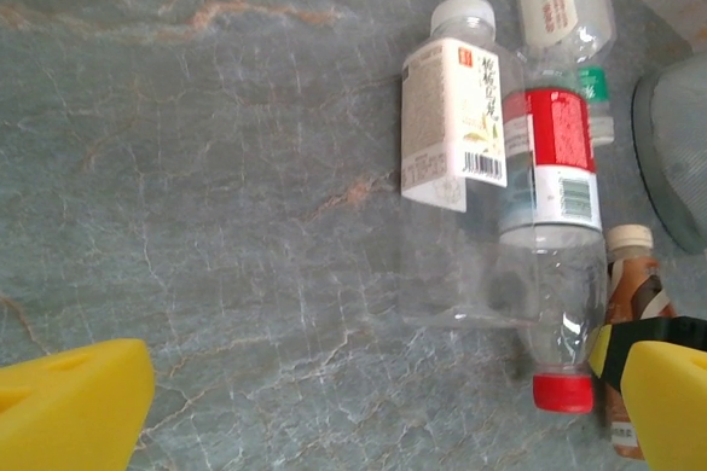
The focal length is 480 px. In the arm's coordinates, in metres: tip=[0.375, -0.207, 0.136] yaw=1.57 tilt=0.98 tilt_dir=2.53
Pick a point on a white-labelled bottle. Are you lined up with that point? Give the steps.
White-labelled bottle: at (452, 124)
Going straight down, the gripper lands at: (185, 347)
Error right in the picture ~ 0.105 m
Error up in the picture ~ 0.107 m
Picture right, in the arm's axes = (cos(yaw), sin(yaw)) = (cos(1.57), sin(1.57)) = (0.001, 1.000)
Picture up, in the arm's axes = (-sin(yaw), cos(yaw)) = (-1.000, 0.001)
Move = error right * picture right + error up * picture up = 0.105 * (0.001, 1.000) + 0.107 * (-1.000, 0.001) = (-0.107, 0.105) m
New position = tip + move = (0.375, -0.207) + (-0.107, 0.105) = (0.268, -0.102) m
Length of the move = sqrt((-0.107)**2 + 0.105**2) = 0.150 m
Lined up (within 0.02 m)? 0.150 >= 0.02, so no
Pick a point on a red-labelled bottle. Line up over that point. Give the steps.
Red-labelled bottle: at (554, 168)
Going straight down, the gripper lands at: (185, 347)
Error right in the picture ~ 0.185 m
Error up in the picture ~ 0.098 m
Picture right, in the arm's axes = (cos(yaw), sin(yaw)) = (cos(1.57), sin(1.57)) = (0.001, 1.000)
Picture up, in the arm's axes = (-sin(yaw), cos(yaw)) = (-1.000, 0.001)
Move = error right * picture right + error up * picture up = 0.185 * (0.001, 1.000) + 0.098 * (-1.000, 0.001) = (-0.098, 0.185) m
New position = tip + move = (0.375, -0.207) + (-0.098, 0.185) = (0.277, -0.022) m
Length of the move = sqrt((-0.098)**2 + 0.185**2) = 0.209 m
Lined up to begin with (within 0.02 m)? 0.209 >= 0.02, so no
